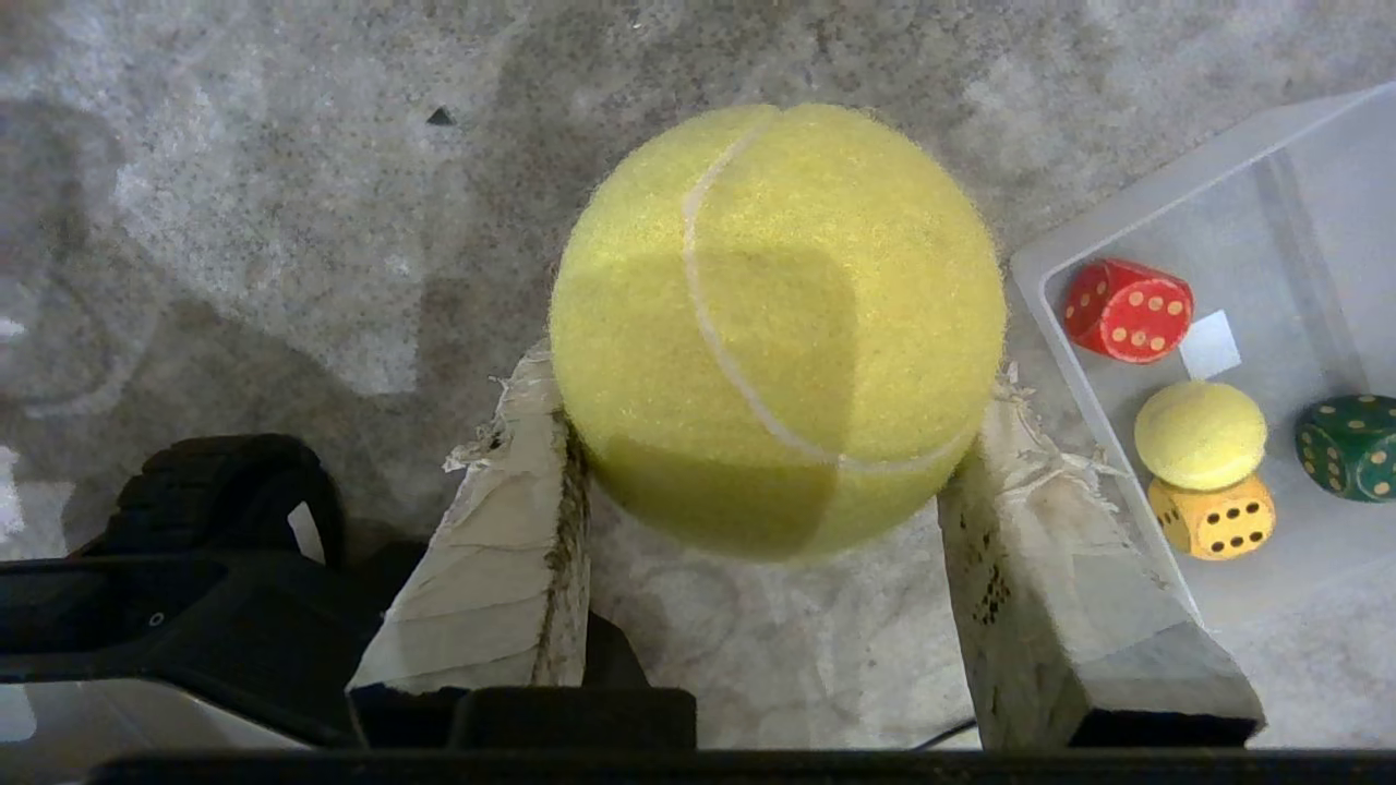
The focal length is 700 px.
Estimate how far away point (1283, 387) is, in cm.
43.9
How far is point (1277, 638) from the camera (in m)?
0.506
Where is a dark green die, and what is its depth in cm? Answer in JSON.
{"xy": [1351, 446], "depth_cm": 40.1}
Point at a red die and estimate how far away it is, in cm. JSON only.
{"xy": [1129, 311], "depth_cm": 38.0}
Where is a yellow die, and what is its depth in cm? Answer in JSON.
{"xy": [1214, 516], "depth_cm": 40.8}
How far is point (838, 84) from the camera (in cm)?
38.8
